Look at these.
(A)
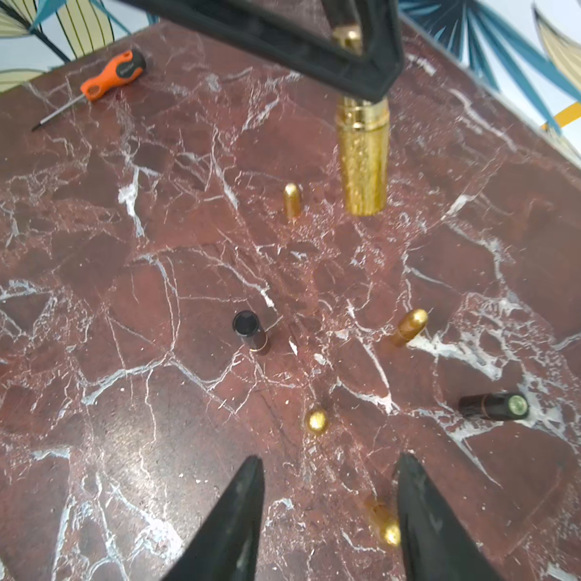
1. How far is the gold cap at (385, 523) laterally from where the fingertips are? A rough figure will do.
4 centimetres to the right
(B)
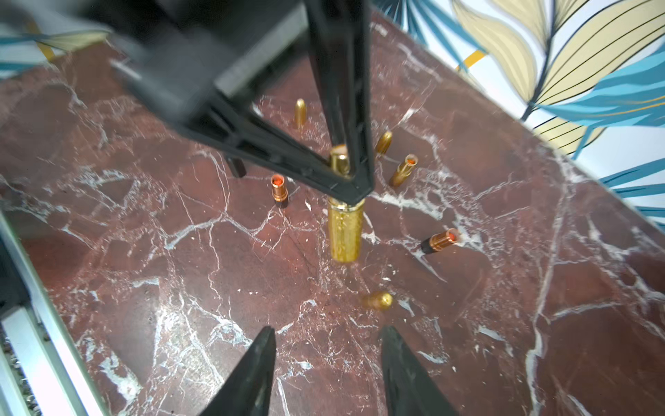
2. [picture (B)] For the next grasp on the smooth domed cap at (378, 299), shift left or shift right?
Right
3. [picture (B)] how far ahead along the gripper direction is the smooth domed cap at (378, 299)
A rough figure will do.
Around 12 centimetres
